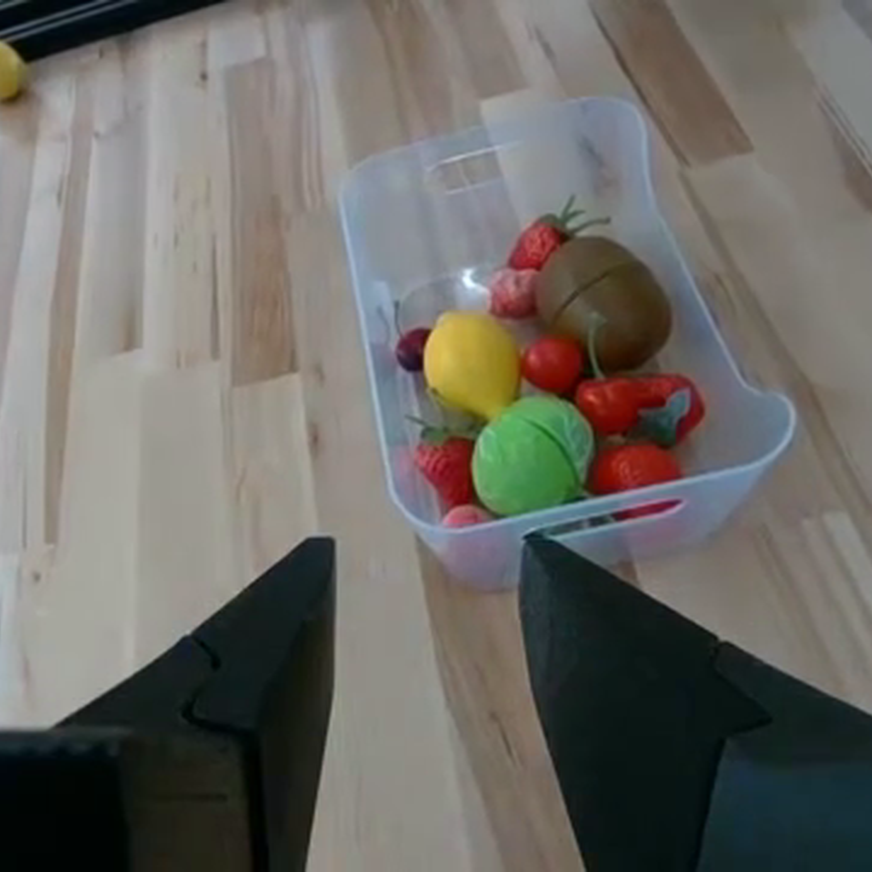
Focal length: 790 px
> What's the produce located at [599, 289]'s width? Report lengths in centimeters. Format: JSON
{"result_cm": 6.2}
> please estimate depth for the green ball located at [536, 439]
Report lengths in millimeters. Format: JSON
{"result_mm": 303}
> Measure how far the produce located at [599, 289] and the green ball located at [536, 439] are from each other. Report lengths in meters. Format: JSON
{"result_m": 0.077}
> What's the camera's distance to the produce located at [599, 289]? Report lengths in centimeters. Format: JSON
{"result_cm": 33.1}
